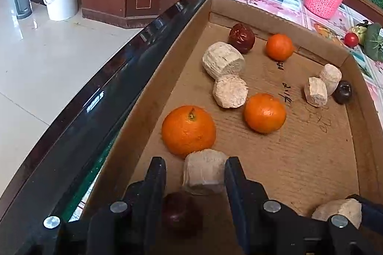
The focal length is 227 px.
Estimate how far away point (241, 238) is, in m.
0.070
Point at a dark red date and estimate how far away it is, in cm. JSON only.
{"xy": [180, 216], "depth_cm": 11.6}
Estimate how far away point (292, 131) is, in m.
0.187
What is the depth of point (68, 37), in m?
1.363
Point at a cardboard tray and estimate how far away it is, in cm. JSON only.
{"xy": [307, 169], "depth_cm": 16.4}
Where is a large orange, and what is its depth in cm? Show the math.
Position in the image: (189, 131)
Opposite edges: (162, 140), (213, 120)
Span in pixels = sqrt((213 - 162)^2 + (140 - 120)^2) = 55 px
Physical span ≈ 3.5 cm
Distance = focal length * physical span / span in pixels = 227 * 3.5 / 55 = 14.4 cm
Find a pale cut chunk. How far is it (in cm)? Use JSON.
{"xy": [204, 176], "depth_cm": 12.2}
